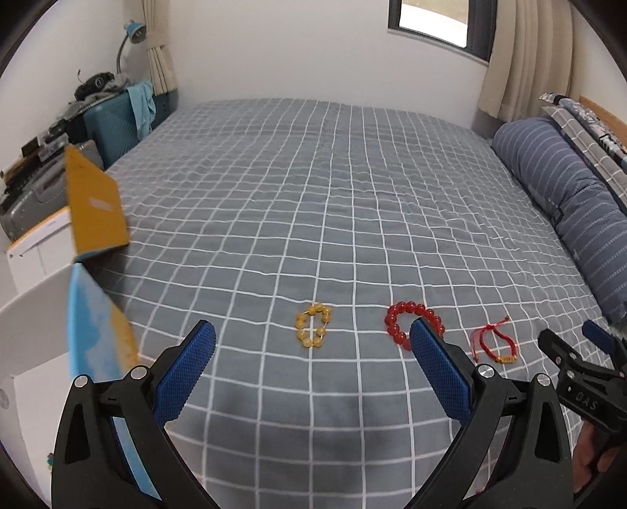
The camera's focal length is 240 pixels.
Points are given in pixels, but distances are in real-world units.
The straight-line distance between the spot at 108,217 and the spot at 422,335 is 389 mm.
The distance from the camera to the spot at 422,335 comes out to 95 mm.
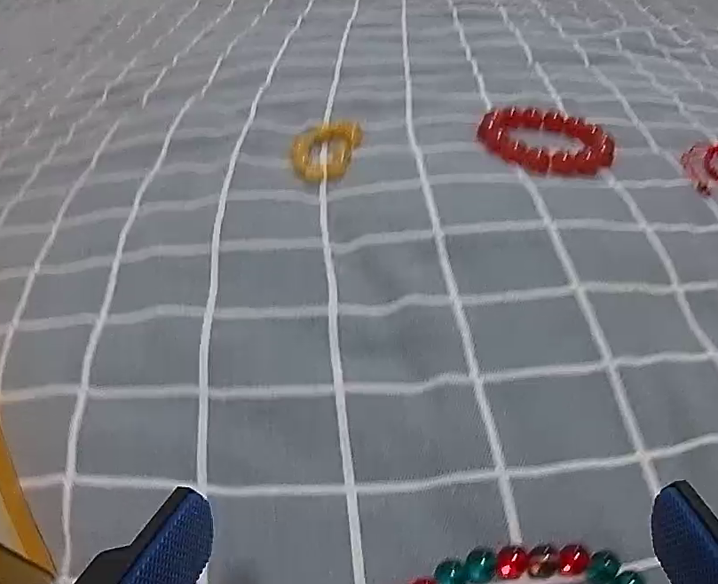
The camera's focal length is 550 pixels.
The straight-line distance between the spot at 65,22 and the spot at 106,303 is 641 mm.
The distance from the camera to the spot at 508,433 comes out to 168 mm.
